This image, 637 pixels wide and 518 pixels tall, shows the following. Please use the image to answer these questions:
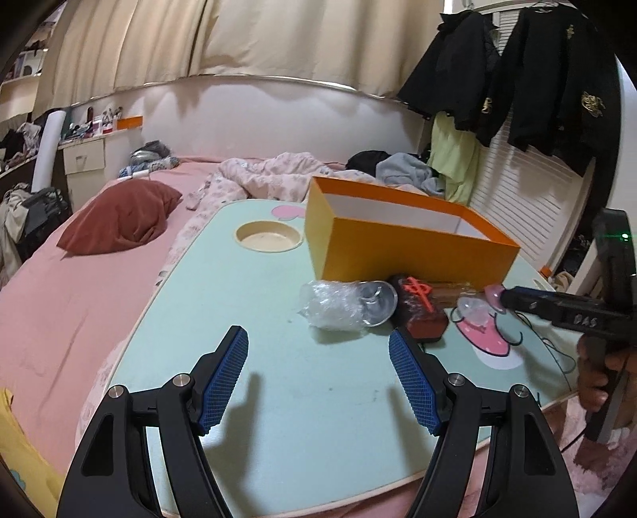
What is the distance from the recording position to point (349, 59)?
101.6 cm

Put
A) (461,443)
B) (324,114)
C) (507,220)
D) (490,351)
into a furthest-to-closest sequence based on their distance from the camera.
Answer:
(324,114) → (507,220) → (490,351) → (461,443)

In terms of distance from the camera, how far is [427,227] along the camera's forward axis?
0.325 metres

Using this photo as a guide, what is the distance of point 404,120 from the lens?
1.322 metres

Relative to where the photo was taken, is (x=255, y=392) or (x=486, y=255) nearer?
(x=255, y=392)

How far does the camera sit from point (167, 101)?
1049 mm

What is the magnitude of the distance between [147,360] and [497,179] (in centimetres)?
123.4

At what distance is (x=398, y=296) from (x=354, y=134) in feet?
4.843

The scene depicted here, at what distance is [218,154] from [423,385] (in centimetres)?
160.7

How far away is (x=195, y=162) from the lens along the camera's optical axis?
128.7cm

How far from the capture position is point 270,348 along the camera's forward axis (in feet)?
0.491

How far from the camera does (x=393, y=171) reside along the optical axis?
4.153 ft

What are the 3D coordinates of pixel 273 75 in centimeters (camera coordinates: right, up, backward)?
(-24.5, 108.8, -106.5)

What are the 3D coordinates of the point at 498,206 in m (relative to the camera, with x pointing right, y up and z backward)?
(0.794, 0.265, -0.829)

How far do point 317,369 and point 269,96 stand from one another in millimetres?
1506

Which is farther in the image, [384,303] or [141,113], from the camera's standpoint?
[141,113]

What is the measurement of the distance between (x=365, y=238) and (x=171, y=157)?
150.2 cm

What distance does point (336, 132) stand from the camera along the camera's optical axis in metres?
1.351

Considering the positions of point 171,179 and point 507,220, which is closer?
point 507,220

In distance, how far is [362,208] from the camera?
29.6 cm

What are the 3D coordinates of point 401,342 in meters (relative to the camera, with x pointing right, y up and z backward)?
(0.036, -0.032, -0.098)

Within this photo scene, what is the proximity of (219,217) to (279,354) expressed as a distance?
0.717ft

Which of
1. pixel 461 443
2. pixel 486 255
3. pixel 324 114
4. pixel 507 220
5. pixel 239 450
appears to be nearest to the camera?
pixel 461 443
